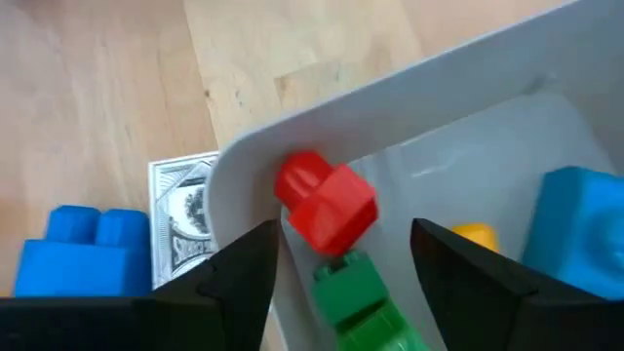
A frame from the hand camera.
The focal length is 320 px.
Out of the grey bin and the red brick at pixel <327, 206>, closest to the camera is the red brick.
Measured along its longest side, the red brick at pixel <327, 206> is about 2 in.
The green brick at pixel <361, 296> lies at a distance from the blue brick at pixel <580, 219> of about 4 in.
